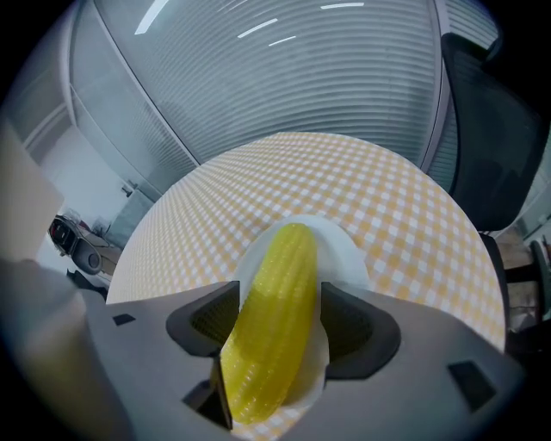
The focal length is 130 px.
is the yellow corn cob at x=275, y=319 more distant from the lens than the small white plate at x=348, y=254 no
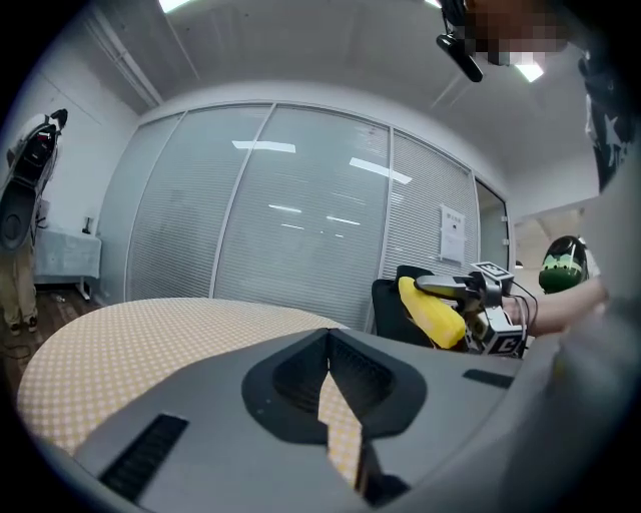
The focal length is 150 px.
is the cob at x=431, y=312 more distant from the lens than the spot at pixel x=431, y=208 no
